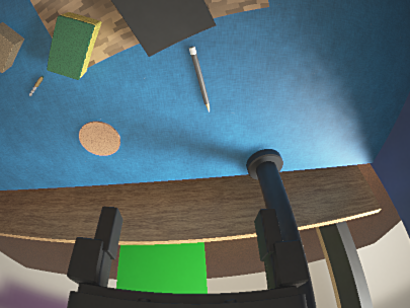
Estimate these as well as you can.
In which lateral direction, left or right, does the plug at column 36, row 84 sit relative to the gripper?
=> Confirmed: left.
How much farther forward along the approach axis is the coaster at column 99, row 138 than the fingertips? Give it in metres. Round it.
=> 0.28 metres or so.
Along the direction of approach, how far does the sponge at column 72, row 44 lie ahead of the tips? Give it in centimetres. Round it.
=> Close to 24 centimetres.
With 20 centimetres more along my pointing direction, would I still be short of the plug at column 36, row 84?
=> yes
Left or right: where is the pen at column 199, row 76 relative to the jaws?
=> Right, judging by the image.
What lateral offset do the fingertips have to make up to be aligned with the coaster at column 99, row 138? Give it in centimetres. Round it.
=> 19 centimetres to the left to line up with the coaster at column 99, row 138.
